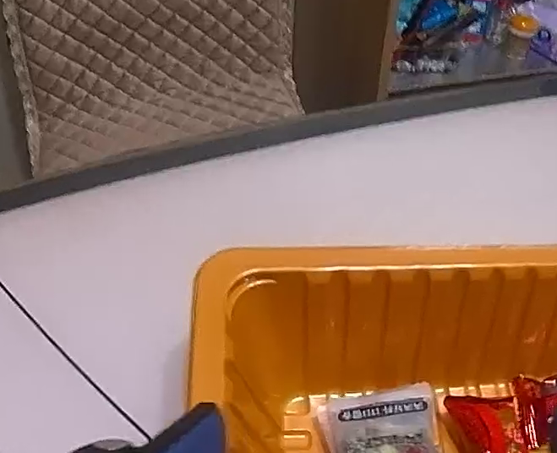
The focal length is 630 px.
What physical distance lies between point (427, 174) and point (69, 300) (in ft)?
0.710

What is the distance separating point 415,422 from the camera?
0.235 metres

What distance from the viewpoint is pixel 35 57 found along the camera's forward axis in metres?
0.881

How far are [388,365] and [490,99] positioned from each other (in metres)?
0.242

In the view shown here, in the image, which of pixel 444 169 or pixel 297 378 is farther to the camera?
pixel 444 169

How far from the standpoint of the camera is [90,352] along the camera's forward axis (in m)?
0.290

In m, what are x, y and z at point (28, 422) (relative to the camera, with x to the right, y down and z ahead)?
(-0.118, 0.087, 0.265)

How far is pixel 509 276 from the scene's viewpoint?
0.237m

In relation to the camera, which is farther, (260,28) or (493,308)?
(260,28)

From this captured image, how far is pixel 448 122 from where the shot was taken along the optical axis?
1.329 ft

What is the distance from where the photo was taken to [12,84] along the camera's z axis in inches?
46.45

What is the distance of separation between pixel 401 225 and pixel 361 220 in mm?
22

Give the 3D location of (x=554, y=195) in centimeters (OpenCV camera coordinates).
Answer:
(16.8, -2.0, 36.0)

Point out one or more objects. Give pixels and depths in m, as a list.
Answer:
- white table (85,267): 0.325 m
- orange tray (491,267): 0.235 m

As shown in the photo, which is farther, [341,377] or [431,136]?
[431,136]

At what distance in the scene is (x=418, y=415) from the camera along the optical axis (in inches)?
9.35

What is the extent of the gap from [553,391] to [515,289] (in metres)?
0.054

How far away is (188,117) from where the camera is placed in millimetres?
1002
